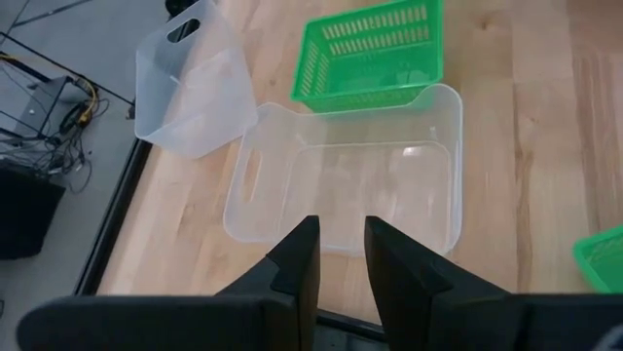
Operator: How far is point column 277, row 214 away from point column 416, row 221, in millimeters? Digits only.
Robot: 150
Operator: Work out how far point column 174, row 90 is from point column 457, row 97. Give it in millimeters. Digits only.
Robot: 437
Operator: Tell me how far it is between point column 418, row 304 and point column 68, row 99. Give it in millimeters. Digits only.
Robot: 2986
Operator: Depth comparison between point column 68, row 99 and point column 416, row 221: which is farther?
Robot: point column 68, row 99
